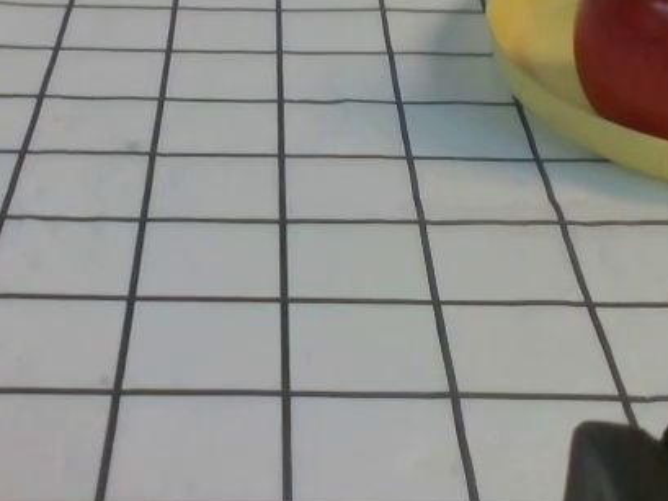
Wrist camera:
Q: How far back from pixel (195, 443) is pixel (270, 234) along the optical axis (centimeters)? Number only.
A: 7.2
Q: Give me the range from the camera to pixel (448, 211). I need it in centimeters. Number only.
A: 35.5
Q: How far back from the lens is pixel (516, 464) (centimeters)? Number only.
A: 27.0
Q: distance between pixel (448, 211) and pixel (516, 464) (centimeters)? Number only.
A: 11.2
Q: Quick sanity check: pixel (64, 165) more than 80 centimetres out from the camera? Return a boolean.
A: False
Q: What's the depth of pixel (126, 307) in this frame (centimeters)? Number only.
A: 30.7
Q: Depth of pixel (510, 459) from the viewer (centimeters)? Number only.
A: 27.1
